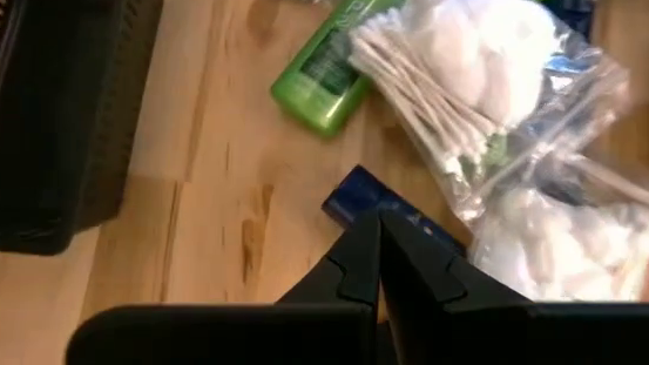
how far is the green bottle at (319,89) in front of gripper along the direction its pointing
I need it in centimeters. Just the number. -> 9
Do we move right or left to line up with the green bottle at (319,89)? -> left
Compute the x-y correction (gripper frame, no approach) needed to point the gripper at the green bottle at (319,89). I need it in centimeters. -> left by 2, then up by 2
